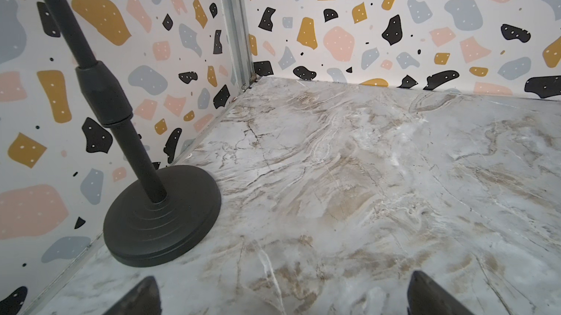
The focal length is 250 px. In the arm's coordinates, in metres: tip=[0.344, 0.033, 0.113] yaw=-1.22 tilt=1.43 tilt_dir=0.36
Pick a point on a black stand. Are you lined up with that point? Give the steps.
Black stand: pixel (161, 219)
Where the gripper would land if it went straight down: below the picture
Offset right in the picture ≈ -0.121 m
Offset up in the picture ≈ 0.107 m
Picture right, in the arm's axes = (cos(yaw), sin(yaw)) = (cos(-1.22), sin(-1.22)) = (0.344, -0.939)
Picture up, in the arm's axes = (-sin(yaw), cos(yaw)) = (0.939, 0.344)
Move = offset right * picture right + offset up * picture up = -0.121 * (0.344, -0.939) + 0.107 * (0.939, 0.344) = (0.059, 0.150) m
New position = tip + move = (0.344, 0.033) + (0.059, 0.150) = (0.403, 0.183) m
Distance to move = sqrt(0.059^2 + 0.150^2) = 0.161 m
Lined up (within 0.02 m)? 0.161 >= 0.02, so no
